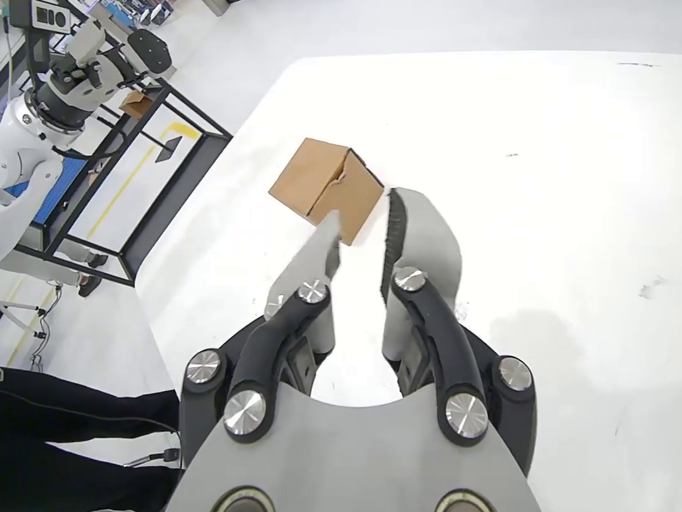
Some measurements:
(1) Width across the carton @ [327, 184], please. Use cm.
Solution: around 11.1 centimeters
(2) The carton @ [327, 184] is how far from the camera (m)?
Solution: around 0.306 meters
